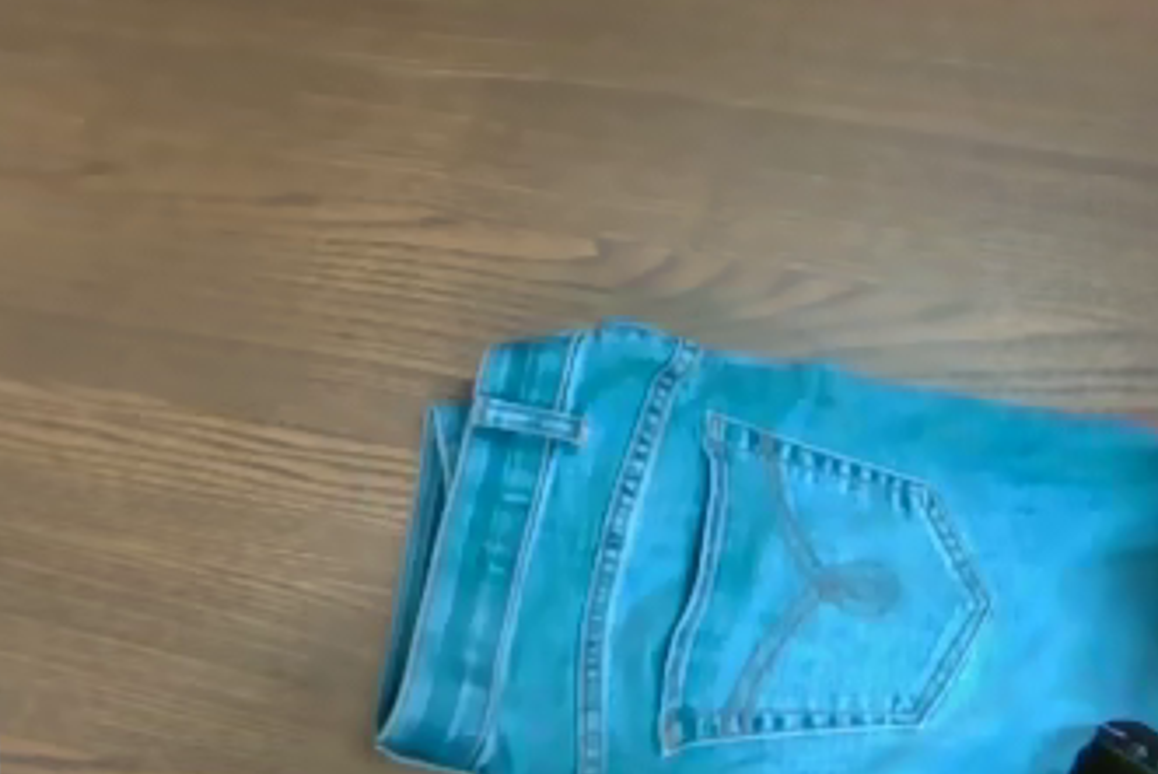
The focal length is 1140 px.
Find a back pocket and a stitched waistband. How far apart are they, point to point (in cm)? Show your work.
Back pocket: pixel (837, 600), depth ≈ 50.7 cm
Stitched waistband: pixel (498, 439), depth ≈ 53.5 cm
Offset across the image ≈ 16.8 cm
Depth offset = 53.5 − 50.7 = 2.8 cm
Distance = √(offset across the image² + depth offset²) = √(16.8² + 2.8²) = 17.0 cm
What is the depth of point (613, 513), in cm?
52.1
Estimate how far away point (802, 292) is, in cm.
56.6
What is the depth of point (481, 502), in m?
0.53
